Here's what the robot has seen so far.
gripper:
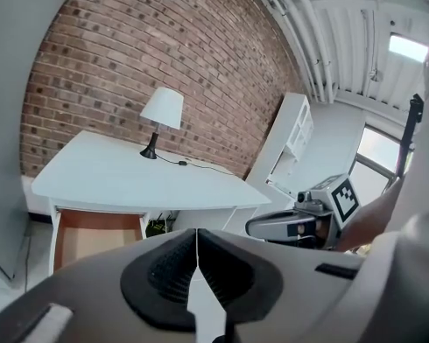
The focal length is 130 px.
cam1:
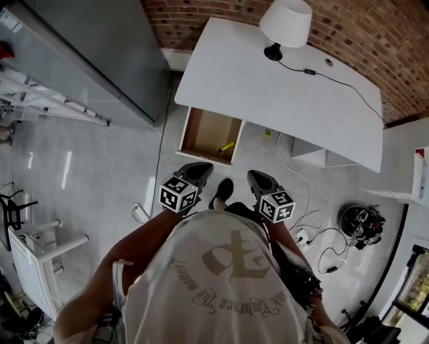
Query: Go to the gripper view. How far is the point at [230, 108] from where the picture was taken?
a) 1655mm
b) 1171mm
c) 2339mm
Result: b
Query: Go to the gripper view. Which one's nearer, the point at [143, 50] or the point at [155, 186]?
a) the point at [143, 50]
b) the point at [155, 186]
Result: b
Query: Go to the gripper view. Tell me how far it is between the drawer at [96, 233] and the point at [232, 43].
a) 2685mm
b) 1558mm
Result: b
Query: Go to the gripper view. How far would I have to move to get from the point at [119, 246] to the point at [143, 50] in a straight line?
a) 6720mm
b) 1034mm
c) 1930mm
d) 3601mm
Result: b
